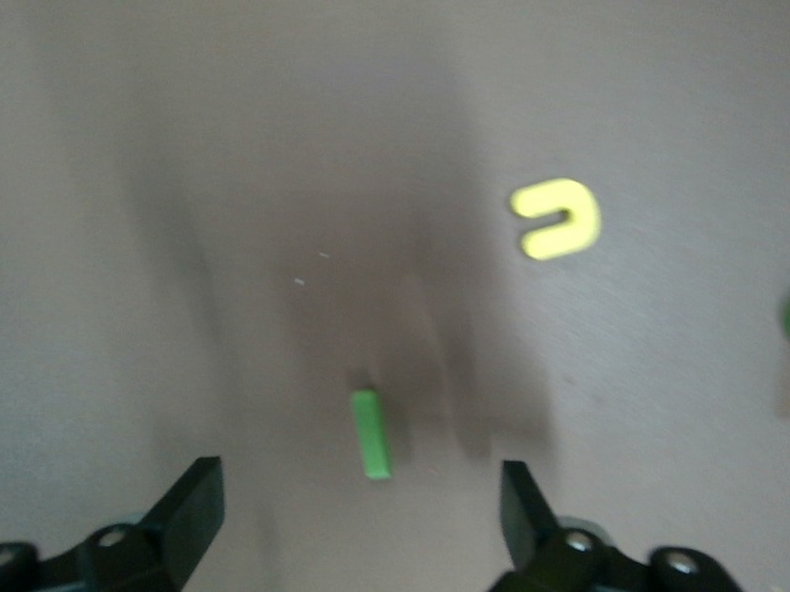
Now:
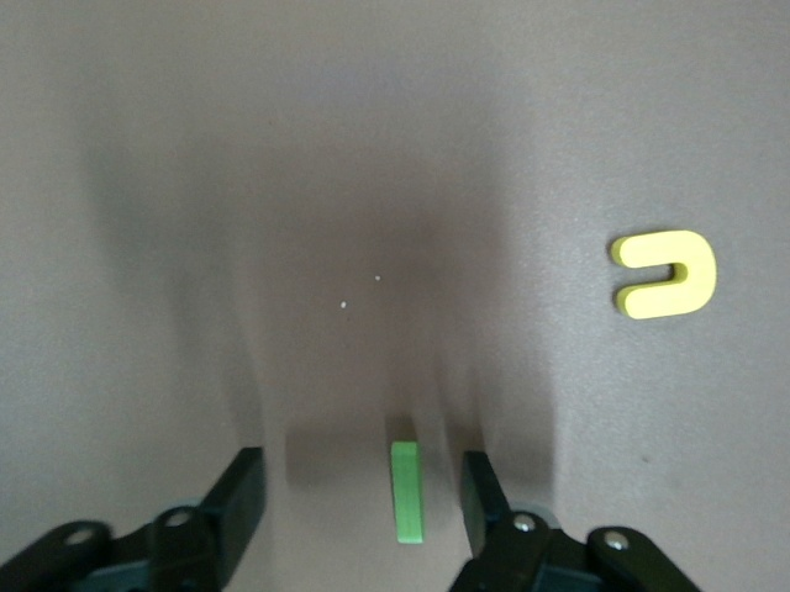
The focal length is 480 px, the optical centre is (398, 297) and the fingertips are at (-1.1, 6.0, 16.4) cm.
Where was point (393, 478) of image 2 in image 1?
[356, 421]
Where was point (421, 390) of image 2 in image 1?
[372, 343]
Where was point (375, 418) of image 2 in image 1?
[336, 373]
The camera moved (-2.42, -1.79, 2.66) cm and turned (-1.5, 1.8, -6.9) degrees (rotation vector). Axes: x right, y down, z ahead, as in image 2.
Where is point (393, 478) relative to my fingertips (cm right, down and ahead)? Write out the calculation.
In image 1: (356, 421)
Lens distortion: small
With the camera's turn undone = (356, 421) rotated by (1.5, -1.8, 6.9) degrees = (327, 401)
Parallax in y = 401 - 478 = -77 px
Pixels from centre = 401 - 297 = 104 px
Depth = (focal length × move down - pixels from centre × move ahead) / parallax = (480 × (-1.79) - 104 × 2.66) / (-77) = (-859.2 - 276.64) / (-77) = -1135.84 / (-77) = 14.8 cm
Right of the camera = (x - centre x) × depth / focal length = (393 - 398) × 14.8 / 480 = -0.2 cm
Down from the camera = (y - centre y) × depth / focal length = (478 - 297) × 14.8 / 480 = 5.6 cm
From the fingertips = (right, down, depth) - fingertips = (-0.2, 5.6, 14.8) - (-1.1, 6.0, 16.4) = (0.9, -0.4, -1.6) cm
Would closing now pinch that exact spot? yes
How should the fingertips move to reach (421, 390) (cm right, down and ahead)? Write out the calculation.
In image 1: (372, 343)
Lens distortion: small
With the camera's turn undone = (372, 343) rotated by (1.5, -1.8, 6.9) degrees = (352, 326)
Parallax in x = 352 - 421 = -69 px
Pixels from centre = 352 - 398 = -46 px
Depth = (focal length × move right - pixels from centre × move ahead) / parallax = (480 × (-2.42) - (-46) × 2.66) / (-69) = (-1161.6 - (-122.36)) / (-69) = -1039.24 / (-69) = 15.1 cm
Right of the camera = (x - centre x) × depth / focal length = (421 - 398) × 15.1 / 480 = 0.7 cm
Down from the camera = (y - centre y) × depth / focal length = (390 - 297) × 15.1 / 480 = 2.9 cm
From the fingertips = (right, down, depth) - fingertips = (0.7, 2.9, 15.1) - (-1.1, 6.0, 16.4) = (1.8, -3.1, -1.3) cm
Would closing now pinch that exact spot? no
